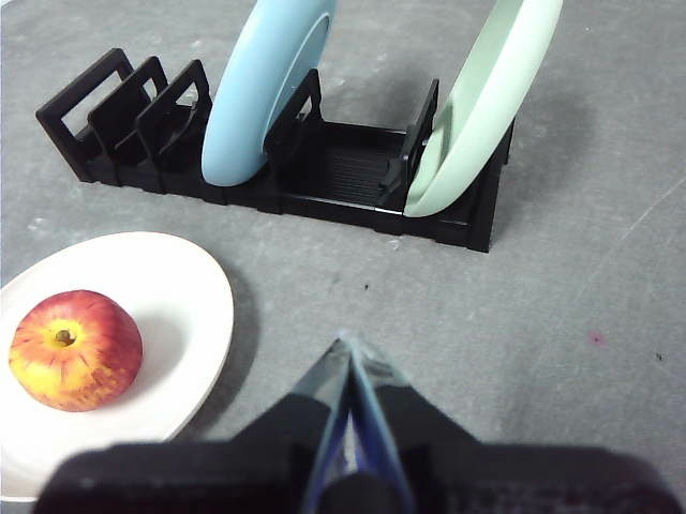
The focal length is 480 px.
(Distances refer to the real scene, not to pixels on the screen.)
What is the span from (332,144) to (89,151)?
0.23 meters

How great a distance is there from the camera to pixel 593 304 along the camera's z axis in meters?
0.33

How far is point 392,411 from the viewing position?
0.09m

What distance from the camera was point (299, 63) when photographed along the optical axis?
1.153ft

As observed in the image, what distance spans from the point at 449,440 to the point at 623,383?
26.8cm

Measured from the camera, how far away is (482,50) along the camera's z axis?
0.38 metres

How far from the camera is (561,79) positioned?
50.2 centimetres

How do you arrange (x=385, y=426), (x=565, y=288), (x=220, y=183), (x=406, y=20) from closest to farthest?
(x=385, y=426)
(x=565, y=288)
(x=220, y=183)
(x=406, y=20)

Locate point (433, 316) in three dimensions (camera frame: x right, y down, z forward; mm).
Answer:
(58, 43, 341)

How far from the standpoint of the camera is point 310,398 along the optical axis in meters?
0.09

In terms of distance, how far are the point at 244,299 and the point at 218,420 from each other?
0.306ft

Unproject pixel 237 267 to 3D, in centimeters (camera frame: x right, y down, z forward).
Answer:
(-9.3, 0.9, 39.2)

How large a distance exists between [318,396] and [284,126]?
1.075ft

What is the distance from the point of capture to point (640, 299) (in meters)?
0.33

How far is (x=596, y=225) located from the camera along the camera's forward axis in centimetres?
37.6

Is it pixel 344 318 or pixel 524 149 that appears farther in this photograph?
pixel 524 149

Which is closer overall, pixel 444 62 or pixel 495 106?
pixel 495 106
